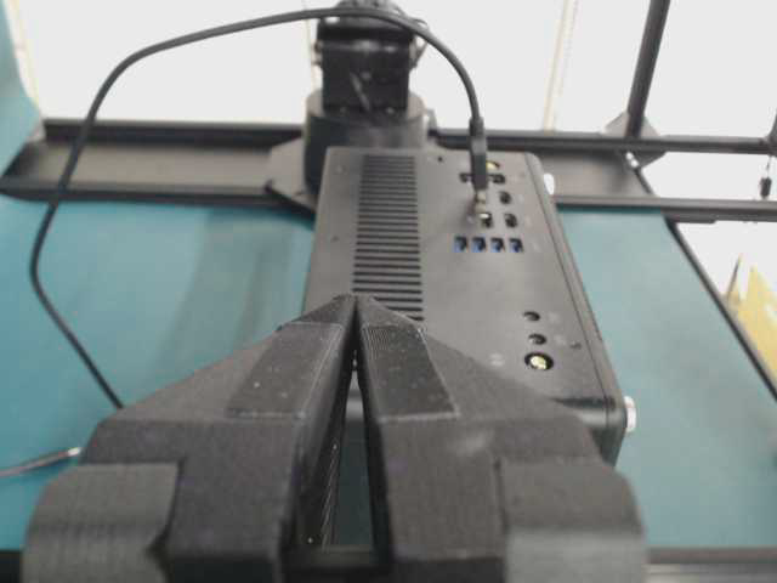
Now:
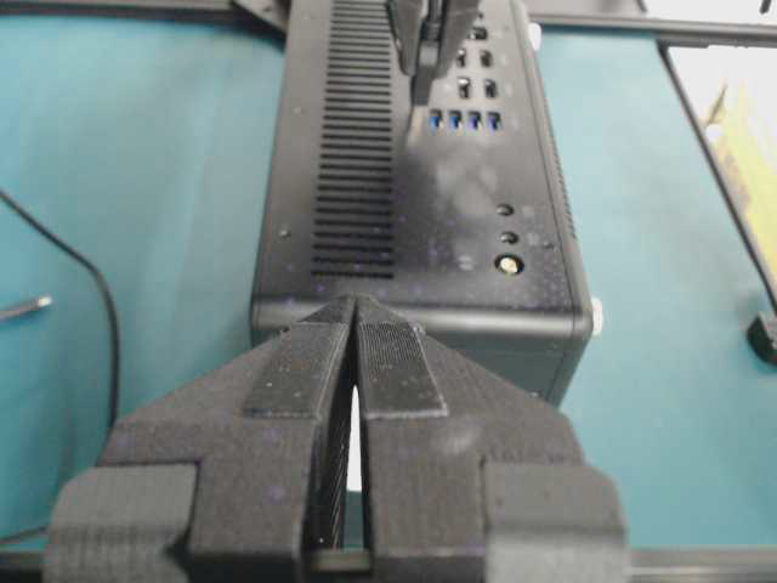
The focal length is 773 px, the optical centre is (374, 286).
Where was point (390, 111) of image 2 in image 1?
[418, 238]
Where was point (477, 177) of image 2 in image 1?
[503, 290]
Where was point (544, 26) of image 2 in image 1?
[560, 205]
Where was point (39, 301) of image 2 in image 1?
[69, 451]
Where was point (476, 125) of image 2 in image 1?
[499, 249]
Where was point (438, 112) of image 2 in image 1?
[463, 239]
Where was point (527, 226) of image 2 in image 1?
[554, 329]
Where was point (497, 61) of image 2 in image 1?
[515, 199]
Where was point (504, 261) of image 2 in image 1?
[534, 359]
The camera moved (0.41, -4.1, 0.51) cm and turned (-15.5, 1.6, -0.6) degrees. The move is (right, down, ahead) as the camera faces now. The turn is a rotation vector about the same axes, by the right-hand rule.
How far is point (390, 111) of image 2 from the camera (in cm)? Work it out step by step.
In image 1: (418, 238)
Lens distortion: small
Without the rotation = (418, 238) rotated by (15.5, -1.6, 0.6) degrees = (400, 20)
Parallax in y = 20 - 111 = -91 px
Pixels from centre = 20 - 286 = -266 px
Depth = (focal length * move down - pixels from centre * move ahead) / parallax = (773 * (-4.1) - (-266) * 0.51) / (-91) = (-3169.3 - (-135.66)) / (-91) = -3033.64 / (-91) = 33.3 cm
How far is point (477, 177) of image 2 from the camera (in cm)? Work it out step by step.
In image 1: (503, 290)
Lens distortion: small
Without the rotation = (503, 290) rotated by (15.5, -1.6, 0.6) degrees = (486, 78)
Parallax in y = 78 - 177 = -99 px
Pixels from centre = 78 - 286 = -208 px
Depth = (focal length * move down - pixels from centre * move ahead) / parallax = (773 * (-4.1) - (-208) * 0.51) / (-99) = (-3169.3 - (-106.08)) / (-99) = -3063.22 / (-99) = 30.9 cm
